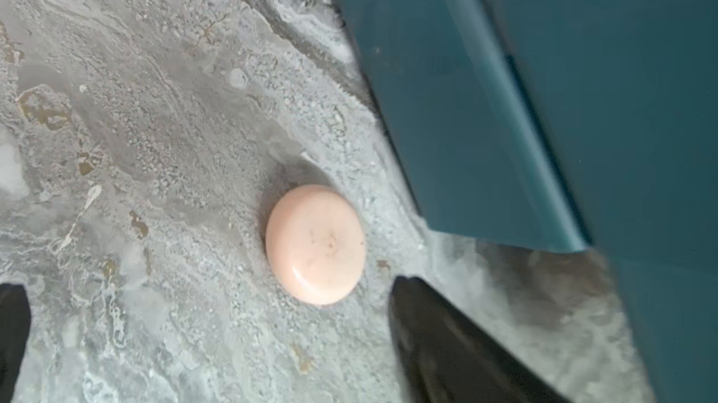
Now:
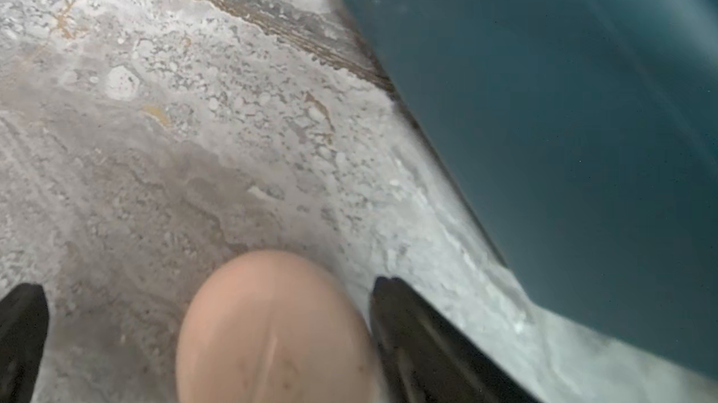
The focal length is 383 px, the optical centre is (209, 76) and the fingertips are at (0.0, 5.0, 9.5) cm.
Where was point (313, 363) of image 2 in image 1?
[342, 237]
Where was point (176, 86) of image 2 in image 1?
[267, 87]
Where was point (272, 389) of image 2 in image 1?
[325, 247]
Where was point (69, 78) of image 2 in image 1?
[209, 68]
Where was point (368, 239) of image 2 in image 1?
[357, 190]
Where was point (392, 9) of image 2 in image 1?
[395, 70]
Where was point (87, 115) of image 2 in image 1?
[218, 93]
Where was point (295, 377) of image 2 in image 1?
[334, 243]
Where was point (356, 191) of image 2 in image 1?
[353, 164]
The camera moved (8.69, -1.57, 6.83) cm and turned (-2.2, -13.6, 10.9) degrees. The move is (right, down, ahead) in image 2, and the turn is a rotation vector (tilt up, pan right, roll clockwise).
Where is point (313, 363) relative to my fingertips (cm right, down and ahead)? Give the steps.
Same point in image 1: (342, 237)
Lens distortion: small
With the camera's turn undone = (342, 237) rotated by (2.2, 13.6, -10.9) degrees = (484, 200)
Parallax in x = 484 − 313 = 171 px
Pixels from centre = 484 − 209 = 275 px
Depth = (focal length × move right − pixels from centre × move ahead) ÷ parallax = (383 × 8.69 − 275 × 6.83) ÷ 171 = (3328.27 − 1878.25) ÷ 171 = 1450.02 ÷ 171 = 8.5 cm
Right of the camera ≈ 2.3 cm
Down from the camera ≈ 6.0 cm
From the fingertips = (right, down, depth) − fingertips = (2.3, 6.0, 8.5) − (0.0, 5.0, 9.5) = (2.3, 1.0, -1.0) cm
Between the fingers? maybe
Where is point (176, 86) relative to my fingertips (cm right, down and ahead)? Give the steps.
Same point in image 1: (267, 87)
Lens distortion: small
With the camera's turn undone = (267, 87) rotated by (2.2, 13.6, -10.9) degrees = (365, 52)
Parallax in x = 365 − 176 = 189 px
Pixels from centre = 365 − 209 = 156 px
Depth = (focal length × move right − pixels from centre × move ahead) ÷ parallax = (383 × 8.69 − 156 × 6.83) ÷ 189 = (3328.27 − 1065.48) ÷ 189 = 2262.79 ÷ 189 = 12.0 cm
Right of the camera = (x − centre x) × depth ÷ focal length = (176 − 209) × 12.0 ÷ 383 = -1.0 cm
Down from the camera = (y − centre y) × depth ÷ focal length = (86 − 76) × 12.0 ÷ 383 = 0.3 cm
From the fingertips = (right, down, depth) − fingertips = (-1.0, 0.3, 12.0) − (0.0, 5.0, 9.5) = (-1.0, -4.7, 2.5) cm
Between the fingers? no
